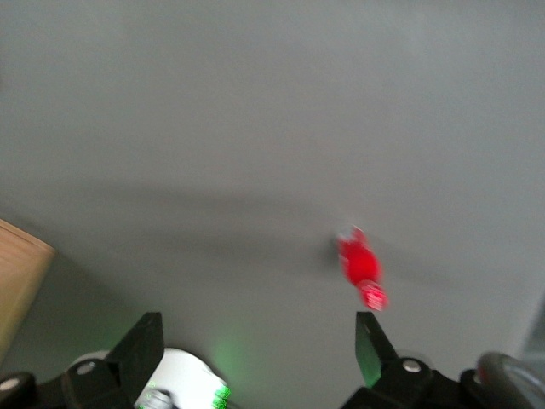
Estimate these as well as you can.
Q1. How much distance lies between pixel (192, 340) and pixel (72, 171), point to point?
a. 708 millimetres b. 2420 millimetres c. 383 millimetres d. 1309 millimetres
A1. c

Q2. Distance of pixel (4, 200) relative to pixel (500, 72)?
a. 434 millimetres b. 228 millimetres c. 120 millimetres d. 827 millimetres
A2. d

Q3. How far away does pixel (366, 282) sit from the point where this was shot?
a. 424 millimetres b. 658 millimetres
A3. a

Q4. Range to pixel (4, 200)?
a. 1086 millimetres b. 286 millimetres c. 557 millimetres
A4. c

